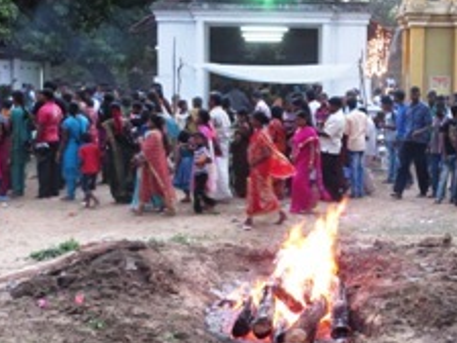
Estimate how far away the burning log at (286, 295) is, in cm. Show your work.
Edges: (273, 283), (301, 312)
Real size ≈ 35.5 cm
Size in pixels = sqrt((301 - 273)^2 + (312 - 283)^2) = 40 px
Focal length ≈ 830 px
Depth = focal length * real size / size in pixels = 830 * 35.5 / 40 = 736.6 cm
